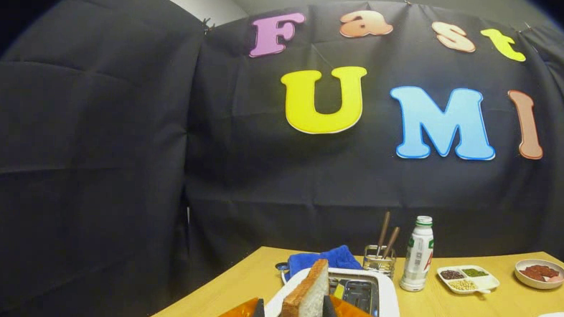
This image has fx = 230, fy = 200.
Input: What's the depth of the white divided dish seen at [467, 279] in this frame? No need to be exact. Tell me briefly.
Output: Depth: 15 inches.
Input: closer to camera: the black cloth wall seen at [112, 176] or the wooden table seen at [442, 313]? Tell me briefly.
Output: It looks like the wooden table is nearer.
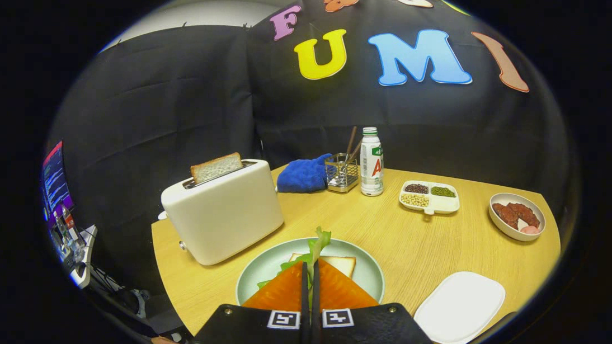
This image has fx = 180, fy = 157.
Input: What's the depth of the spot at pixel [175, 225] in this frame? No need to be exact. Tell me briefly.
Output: Depth: 9 inches.
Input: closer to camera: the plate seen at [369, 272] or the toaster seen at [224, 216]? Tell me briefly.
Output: It looks like the plate is nearer.
